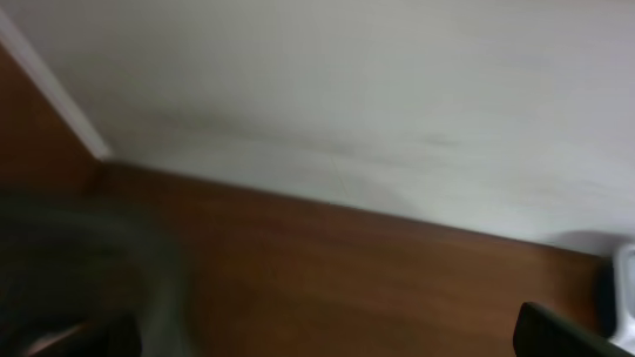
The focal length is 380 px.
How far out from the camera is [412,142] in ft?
1.52

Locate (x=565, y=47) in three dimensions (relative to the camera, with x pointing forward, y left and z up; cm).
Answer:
(33.0, -21.9, 11.5)

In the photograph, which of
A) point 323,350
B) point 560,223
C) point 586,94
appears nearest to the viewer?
point 586,94

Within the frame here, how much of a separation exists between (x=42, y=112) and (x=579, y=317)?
796 mm

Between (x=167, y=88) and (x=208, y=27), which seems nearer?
(x=208, y=27)

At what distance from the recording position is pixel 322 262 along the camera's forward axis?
54.5cm

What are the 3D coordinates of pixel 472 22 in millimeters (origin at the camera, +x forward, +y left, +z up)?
(336, -138, 138)

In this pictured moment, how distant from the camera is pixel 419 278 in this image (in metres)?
0.53

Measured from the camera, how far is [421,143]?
462mm

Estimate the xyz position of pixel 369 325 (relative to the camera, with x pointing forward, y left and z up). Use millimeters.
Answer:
(488, -68, -192)

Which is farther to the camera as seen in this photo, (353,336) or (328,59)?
(353,336)

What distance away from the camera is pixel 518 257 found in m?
0.54

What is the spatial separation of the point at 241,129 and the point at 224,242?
0.560 feet

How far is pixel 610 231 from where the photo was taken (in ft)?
1.63

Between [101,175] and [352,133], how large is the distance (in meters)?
0.45

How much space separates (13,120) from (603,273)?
2.696ft

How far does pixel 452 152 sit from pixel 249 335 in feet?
1.13

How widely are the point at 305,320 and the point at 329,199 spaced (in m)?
0.19

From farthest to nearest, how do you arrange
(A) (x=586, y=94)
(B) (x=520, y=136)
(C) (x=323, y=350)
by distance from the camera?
(C) (x=323, y=350), (B) (x=520, y=136), (A) (x=586, y=94)

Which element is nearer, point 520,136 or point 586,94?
point 586,94

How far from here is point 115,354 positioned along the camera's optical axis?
85 mm

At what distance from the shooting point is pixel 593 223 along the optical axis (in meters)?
0.49

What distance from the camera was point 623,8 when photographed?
0.29 meters
